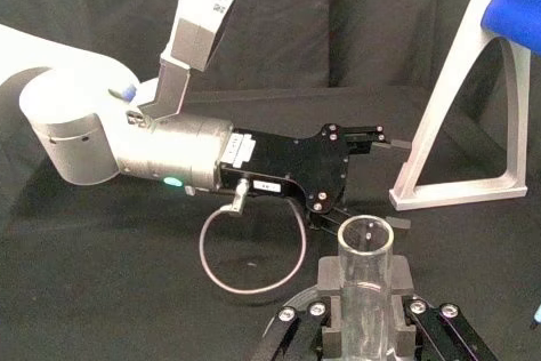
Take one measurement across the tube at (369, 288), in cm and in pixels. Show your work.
Actual size ~ 1.5 cm
Edges: (341, 288), (390, 288)
Size in pixels = 390 - 341 = 49 px
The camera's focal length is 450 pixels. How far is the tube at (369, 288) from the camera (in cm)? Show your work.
Depth = focal length * actual size / size in pixels = 450 * 1.5 / 49 = 13.8 cm
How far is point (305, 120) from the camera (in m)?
0.693
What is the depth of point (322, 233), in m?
0.448
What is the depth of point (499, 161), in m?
0.605
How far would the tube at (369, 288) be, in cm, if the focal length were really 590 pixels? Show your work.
Depth = focal length * actual size / size in pixels = 590 * 1.5 / 49 = 18.1 cm
